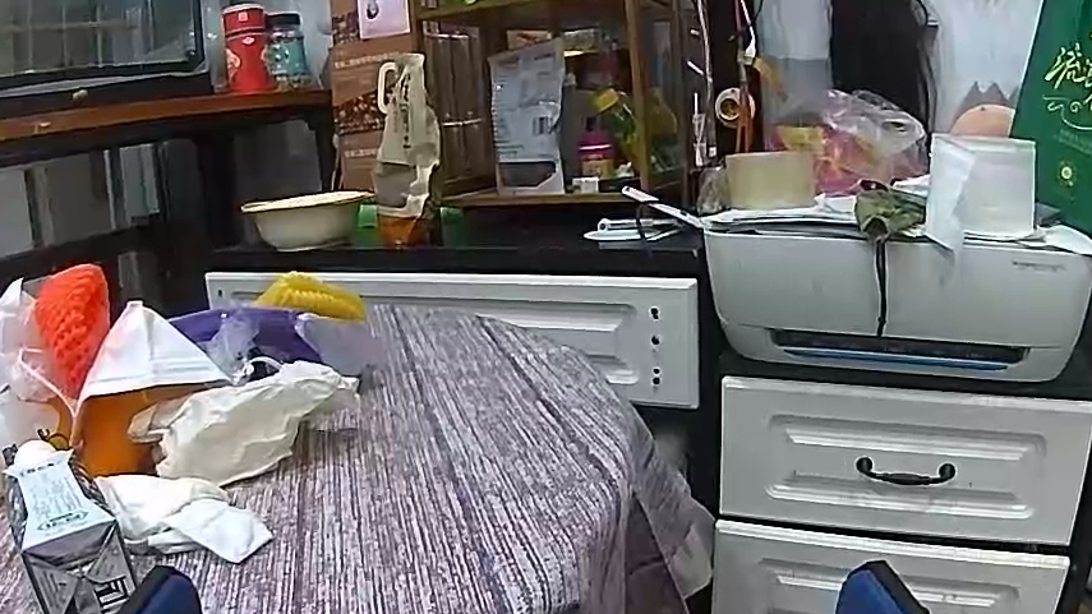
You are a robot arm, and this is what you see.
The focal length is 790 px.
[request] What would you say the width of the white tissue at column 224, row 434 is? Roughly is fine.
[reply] About 5 centimetres.
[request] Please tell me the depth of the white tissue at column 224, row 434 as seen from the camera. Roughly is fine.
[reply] About 42 centimetres.
